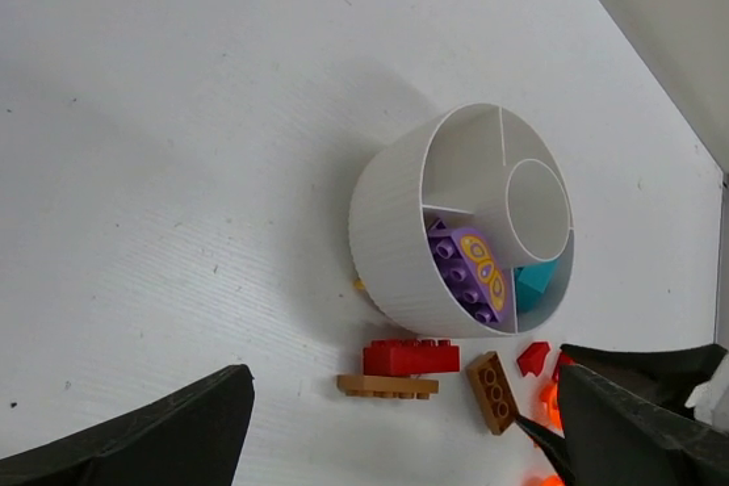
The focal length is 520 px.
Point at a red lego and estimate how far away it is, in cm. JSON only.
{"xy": [389, 357], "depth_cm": 33.5}
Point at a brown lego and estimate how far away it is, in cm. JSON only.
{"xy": [486, 375], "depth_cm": 42.1}
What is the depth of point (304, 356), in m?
0.327
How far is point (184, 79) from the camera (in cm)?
28.9
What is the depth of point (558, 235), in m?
0.325
